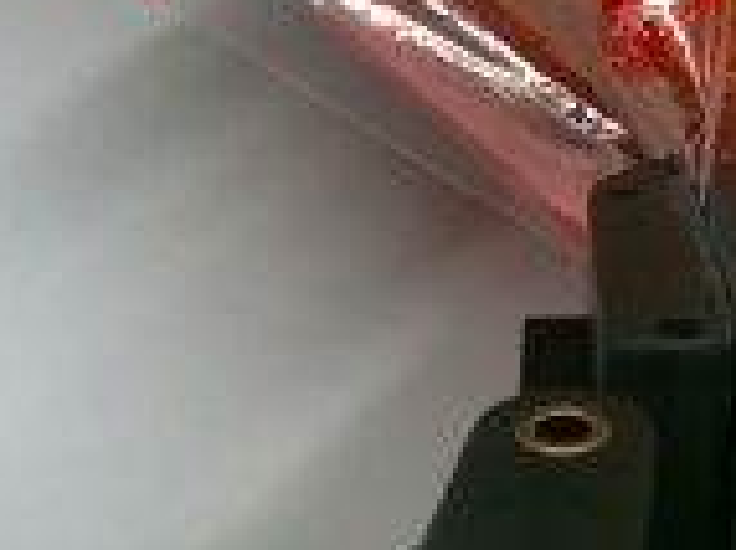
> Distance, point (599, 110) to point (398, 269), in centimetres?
I'd say 4.9 centimetres.
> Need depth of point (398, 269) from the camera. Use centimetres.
Looks like 16.4 centimetres.
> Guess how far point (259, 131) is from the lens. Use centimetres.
That's 17.9 centimetres.
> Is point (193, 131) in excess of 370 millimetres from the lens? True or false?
False.
